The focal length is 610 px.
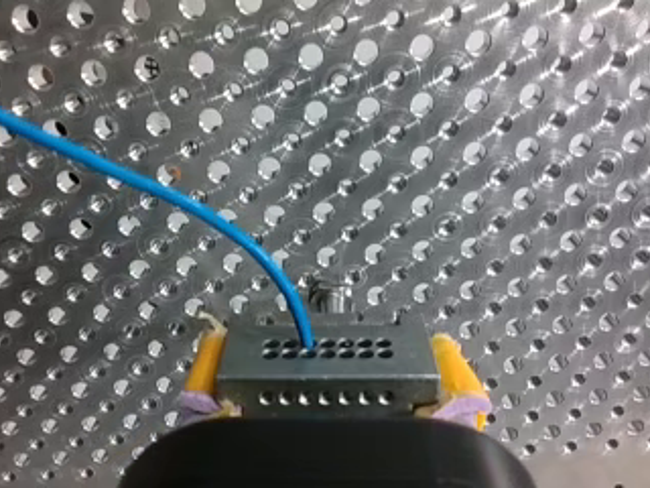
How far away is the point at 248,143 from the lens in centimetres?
23.7

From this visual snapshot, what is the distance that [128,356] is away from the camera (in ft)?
0.905

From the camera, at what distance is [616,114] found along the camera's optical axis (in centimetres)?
23.1

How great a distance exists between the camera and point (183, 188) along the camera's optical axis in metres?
0.244

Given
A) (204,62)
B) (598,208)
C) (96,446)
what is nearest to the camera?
(204,62)

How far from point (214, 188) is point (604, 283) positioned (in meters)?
0.167

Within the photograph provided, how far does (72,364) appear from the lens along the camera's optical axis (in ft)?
0.912

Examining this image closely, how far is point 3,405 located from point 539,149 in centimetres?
26.5

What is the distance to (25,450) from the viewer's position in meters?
0.299

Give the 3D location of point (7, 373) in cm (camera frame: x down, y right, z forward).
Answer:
(6.0, -14.7, 28.1)

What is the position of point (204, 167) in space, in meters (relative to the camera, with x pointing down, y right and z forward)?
(-0.030, -0.047, 0.240)

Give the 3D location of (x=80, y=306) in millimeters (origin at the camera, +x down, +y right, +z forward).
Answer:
(27, -106, 265)

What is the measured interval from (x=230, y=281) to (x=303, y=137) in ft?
0.230

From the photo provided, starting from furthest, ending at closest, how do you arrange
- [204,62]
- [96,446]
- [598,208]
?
1. [96,446]
2. [598,208]
3. [204,62]

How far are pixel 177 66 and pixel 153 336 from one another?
11.8cm

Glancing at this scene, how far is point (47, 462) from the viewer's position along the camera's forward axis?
0.302 m

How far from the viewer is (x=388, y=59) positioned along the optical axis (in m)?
0.223

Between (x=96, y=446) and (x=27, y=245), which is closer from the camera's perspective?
(x=27, y=245)

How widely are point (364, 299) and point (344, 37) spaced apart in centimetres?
10.7

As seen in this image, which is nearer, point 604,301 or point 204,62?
point 204,62

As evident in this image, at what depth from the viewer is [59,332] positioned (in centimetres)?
27.1

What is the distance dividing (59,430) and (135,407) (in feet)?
0.132
